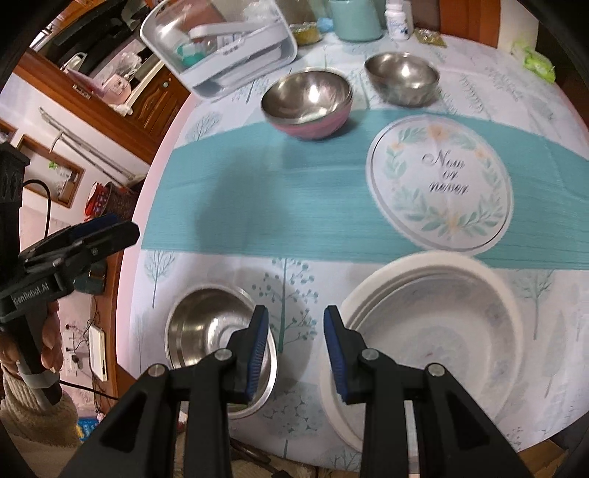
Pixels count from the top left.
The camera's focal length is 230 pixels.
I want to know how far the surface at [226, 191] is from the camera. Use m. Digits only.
0.313
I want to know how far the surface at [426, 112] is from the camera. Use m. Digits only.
0.240
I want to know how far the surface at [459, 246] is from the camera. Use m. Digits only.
0.195
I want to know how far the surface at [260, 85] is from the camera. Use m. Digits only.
0.368
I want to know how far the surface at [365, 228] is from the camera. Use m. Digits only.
0.235
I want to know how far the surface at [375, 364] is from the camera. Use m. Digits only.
0.070
